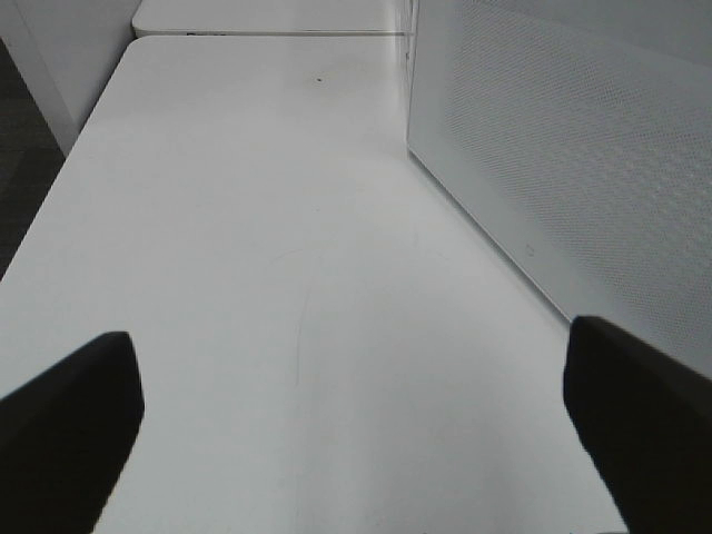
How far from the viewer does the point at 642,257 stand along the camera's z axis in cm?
31.9

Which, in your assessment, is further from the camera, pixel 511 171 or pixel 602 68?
pixel 511 171

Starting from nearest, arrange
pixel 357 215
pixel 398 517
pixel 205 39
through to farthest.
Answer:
pixel 398 517
pixel 357 215
pixel 205 39

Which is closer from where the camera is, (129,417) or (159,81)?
(129,417)

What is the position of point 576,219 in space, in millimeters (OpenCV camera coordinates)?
(145, -15, 358)

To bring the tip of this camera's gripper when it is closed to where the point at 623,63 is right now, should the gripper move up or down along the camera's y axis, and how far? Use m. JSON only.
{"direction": "up", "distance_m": 0.123}

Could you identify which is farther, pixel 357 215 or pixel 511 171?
pixel 357 215

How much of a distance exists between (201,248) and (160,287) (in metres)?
0.048

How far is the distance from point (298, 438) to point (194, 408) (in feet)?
0.249

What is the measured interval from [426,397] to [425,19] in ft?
0.940

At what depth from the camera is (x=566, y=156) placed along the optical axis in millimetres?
345

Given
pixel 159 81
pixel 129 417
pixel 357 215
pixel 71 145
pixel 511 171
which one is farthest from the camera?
pixel 159 81

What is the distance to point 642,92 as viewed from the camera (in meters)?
0.279

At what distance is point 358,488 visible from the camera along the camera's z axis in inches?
13.47

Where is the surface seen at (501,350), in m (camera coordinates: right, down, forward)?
(0.108, 0.079, 0.403)

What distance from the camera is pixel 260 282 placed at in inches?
17.58

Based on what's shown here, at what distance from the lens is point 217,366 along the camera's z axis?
15.67 inches

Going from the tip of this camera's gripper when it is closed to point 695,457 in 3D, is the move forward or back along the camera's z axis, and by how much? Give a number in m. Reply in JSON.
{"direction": "back", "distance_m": 0.040}

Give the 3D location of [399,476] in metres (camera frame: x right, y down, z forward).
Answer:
(0.029, 0.147, 0.346)

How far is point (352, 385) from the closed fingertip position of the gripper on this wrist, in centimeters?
27.5

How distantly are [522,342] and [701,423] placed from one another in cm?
33.9

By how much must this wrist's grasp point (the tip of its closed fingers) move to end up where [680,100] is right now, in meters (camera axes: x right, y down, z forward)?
(0.154, -0.099, 0.142)

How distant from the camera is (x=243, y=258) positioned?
1.520 ft

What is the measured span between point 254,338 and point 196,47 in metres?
0.433

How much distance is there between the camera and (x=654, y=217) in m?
0.301

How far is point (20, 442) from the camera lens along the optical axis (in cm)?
8.1

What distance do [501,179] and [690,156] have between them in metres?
0.159
